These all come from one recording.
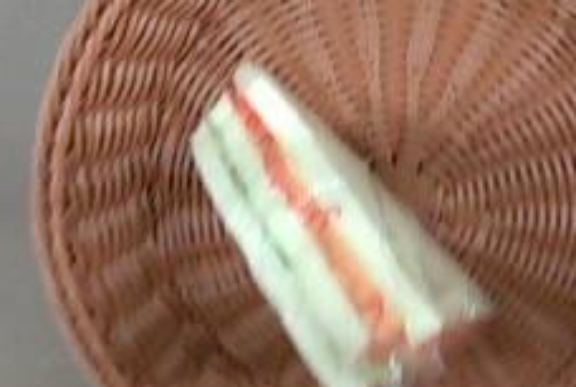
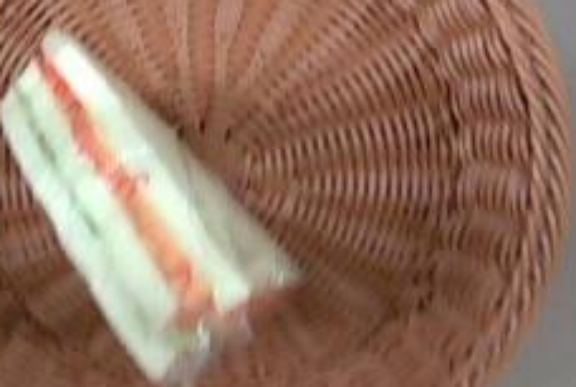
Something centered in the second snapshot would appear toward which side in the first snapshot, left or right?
right
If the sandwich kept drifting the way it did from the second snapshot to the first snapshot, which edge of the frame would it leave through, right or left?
right
